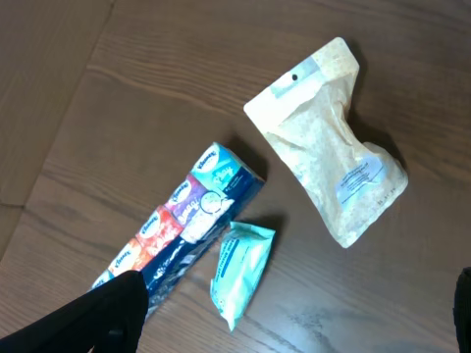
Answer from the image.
[request] How close are the fingertips to the beige pouch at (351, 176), distance-wise in centimetres? Number only.
[reply] 28.0
[request] Please say distance from gripper finger tip until the colourful tissue pack at (186, 224). Use centimetres. Number only.
[reply] 31.1
[request] What about the teal packet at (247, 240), within 10 centimetres of the jaw tips? Answer yes or no.
[reply] No
